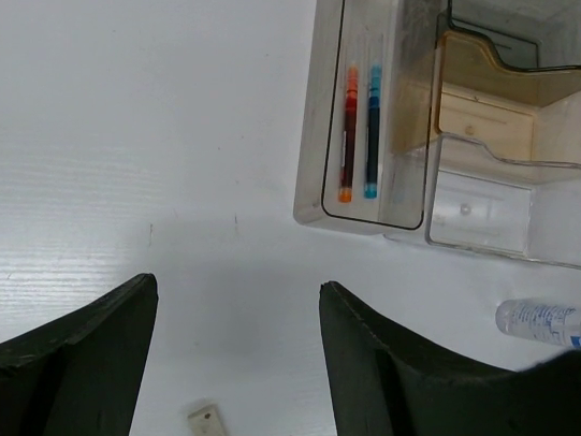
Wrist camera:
Relative to the gripper, the red pen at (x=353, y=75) is on the right.
The camera is separated from the red pen by 350 millimetres.
